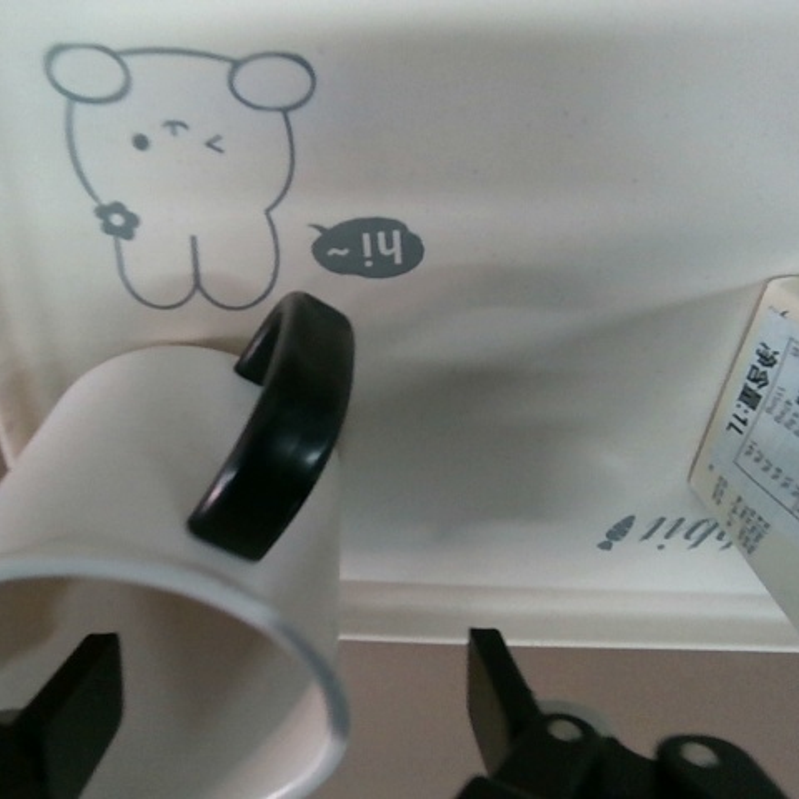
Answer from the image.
jaw tip to the tray at (600, 200) distance	0.135 meters
